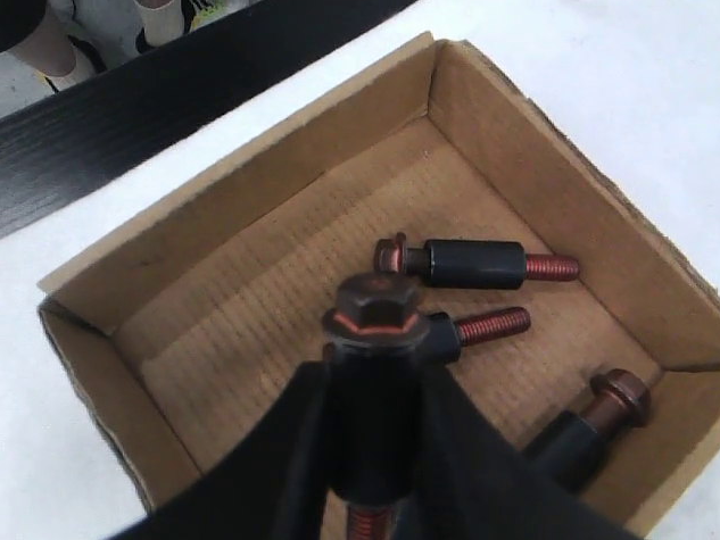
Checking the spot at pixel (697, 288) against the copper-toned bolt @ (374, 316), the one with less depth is the copper-toned bolt @ (374, 316).
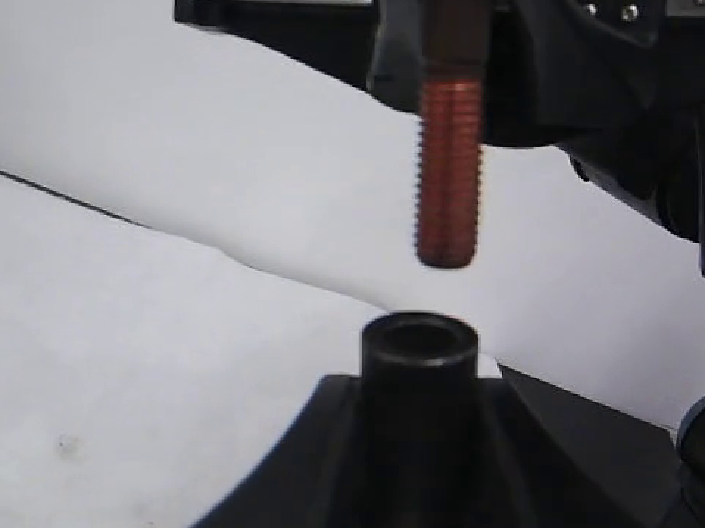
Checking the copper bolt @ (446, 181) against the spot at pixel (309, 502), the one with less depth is the spot at pixel (309, 502).
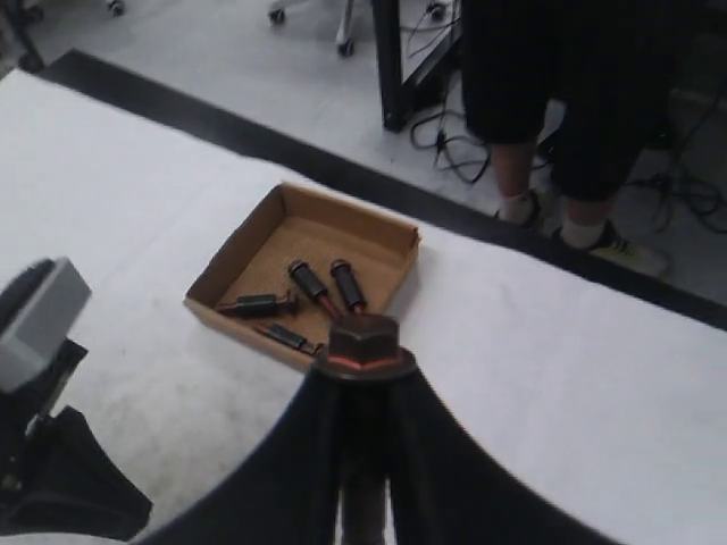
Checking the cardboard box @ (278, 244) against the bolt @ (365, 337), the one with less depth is the bolt.
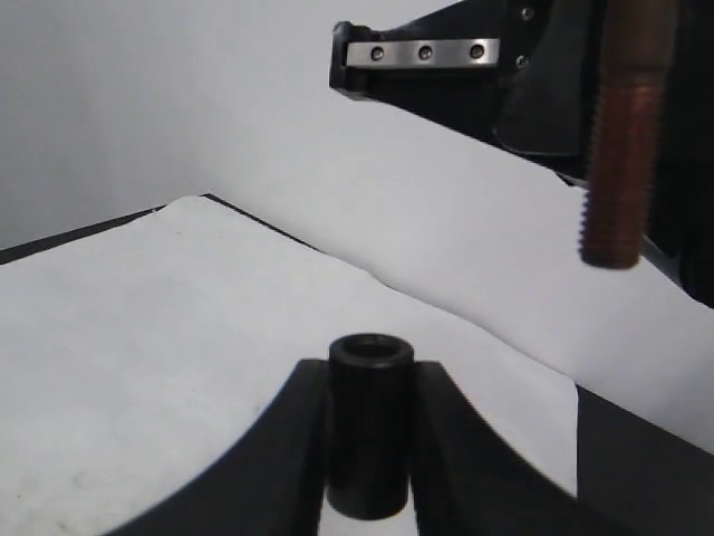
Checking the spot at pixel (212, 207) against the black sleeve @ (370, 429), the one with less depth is the black sleeve @ (370, 429).
